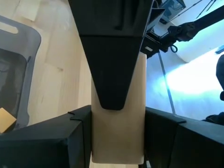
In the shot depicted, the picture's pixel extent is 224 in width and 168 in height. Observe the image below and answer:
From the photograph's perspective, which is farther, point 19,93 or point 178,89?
point 178,89

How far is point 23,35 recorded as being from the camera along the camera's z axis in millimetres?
286

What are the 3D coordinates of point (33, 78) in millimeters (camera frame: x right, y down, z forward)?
(-177, -13, 328)

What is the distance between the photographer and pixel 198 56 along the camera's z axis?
10.995ft

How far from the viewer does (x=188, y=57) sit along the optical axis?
3421 millimetres

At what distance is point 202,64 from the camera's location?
3.537 metres

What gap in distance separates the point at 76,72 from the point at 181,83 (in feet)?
8.933

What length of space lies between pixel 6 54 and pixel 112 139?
32.8cm

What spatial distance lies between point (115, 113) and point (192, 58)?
3802 millimetres

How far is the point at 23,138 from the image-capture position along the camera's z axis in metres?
0.039

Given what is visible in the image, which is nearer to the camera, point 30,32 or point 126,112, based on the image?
point 126,112

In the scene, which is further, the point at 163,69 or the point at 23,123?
the point at 163,69

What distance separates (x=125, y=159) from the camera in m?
0.094

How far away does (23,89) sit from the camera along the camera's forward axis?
0.987ft

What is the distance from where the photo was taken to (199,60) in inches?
140.12

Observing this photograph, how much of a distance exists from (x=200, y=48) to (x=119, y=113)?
3.734 meters

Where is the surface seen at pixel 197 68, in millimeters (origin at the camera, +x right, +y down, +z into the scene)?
(1849, -340, 3388)

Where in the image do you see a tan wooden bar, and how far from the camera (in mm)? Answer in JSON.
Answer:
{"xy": [118, 126], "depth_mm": 91}
